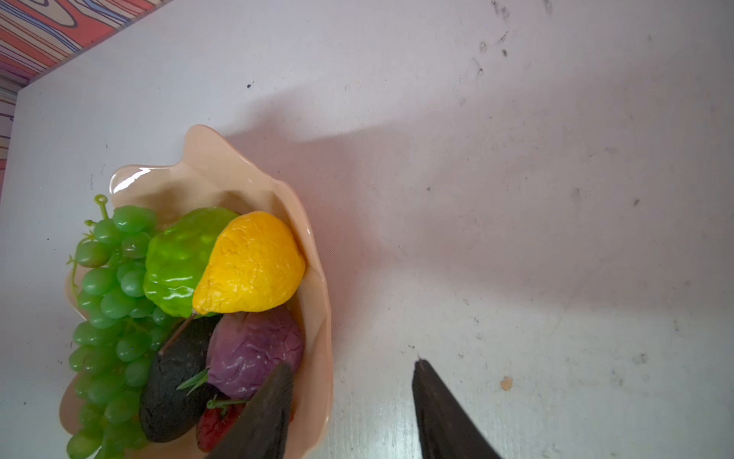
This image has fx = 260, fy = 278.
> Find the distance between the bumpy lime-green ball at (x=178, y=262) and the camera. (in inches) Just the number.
6.2
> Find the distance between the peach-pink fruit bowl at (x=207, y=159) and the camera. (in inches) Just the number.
7.6
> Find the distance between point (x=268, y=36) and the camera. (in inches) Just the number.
10.0
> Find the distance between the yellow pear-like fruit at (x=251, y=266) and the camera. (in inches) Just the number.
5.1
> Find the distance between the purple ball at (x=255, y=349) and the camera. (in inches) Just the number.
5.7
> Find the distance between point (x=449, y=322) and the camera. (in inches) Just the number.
6.5
